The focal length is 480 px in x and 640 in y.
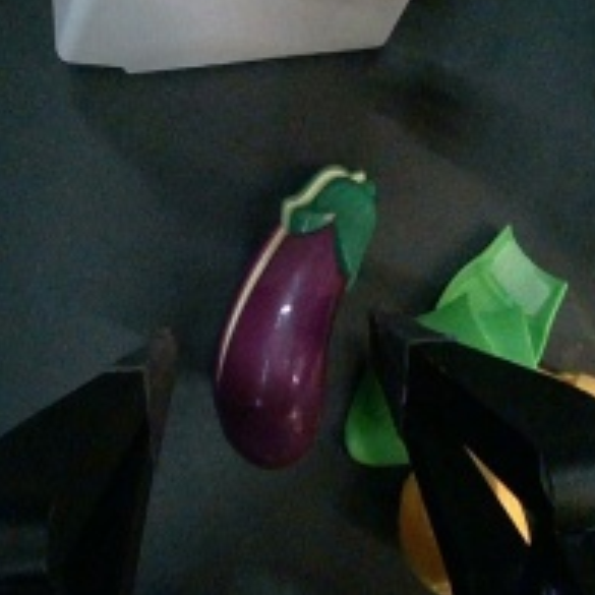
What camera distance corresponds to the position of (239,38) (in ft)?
0.45

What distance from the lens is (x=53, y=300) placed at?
16.5 centimetres

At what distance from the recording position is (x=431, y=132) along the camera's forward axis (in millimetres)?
161

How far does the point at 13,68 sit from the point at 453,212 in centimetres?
15.6

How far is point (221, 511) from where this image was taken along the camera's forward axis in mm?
175

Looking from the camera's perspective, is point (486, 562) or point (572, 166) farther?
point (572, 166)

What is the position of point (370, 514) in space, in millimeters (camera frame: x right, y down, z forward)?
(26, 58, 176)

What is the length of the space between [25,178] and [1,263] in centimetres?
2.5

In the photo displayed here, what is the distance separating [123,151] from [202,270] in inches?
1.63

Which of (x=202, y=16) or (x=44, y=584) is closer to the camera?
(x=44, y=584)

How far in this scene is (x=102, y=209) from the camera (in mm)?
162

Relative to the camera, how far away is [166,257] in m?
0.16

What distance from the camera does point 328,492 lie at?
175mm

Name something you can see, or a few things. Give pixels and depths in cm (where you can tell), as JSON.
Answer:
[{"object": "eggplant", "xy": [288, 340]}, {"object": "green leaf", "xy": [480, 309], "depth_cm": 15.5}]

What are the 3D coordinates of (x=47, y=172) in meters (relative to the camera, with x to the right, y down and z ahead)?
(-0.088, -0.033, 0.160)

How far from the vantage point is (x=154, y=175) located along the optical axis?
161 millimetres

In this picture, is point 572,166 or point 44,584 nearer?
point 44,584

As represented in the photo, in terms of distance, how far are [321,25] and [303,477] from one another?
0.11 meters
